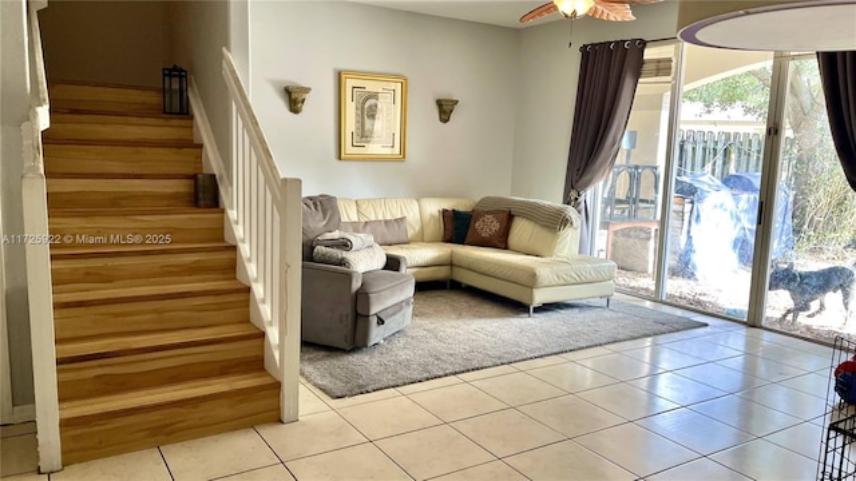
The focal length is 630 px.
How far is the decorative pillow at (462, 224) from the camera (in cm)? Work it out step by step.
Edge pixels: (462, 210), (462, 243)
Actual size ≈ 34.3 cm
Size in pixels = 243 - 210 = 33 px
Distance from the camera = focal length · actual size / size in pixels = 630 · 34.3 / 33 = 654.8 cm
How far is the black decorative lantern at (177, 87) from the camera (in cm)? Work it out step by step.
Edge pixels: (174, 64), (176, 115)
Actual size ≈ 35.3 cm
Size in pixels = √((176 - 174)² + (115 - 64)²) = 51 px
Distance from the camera = focal length · actual size / size in pixels = 630 · 35.3 / 51 = 436.1 cm
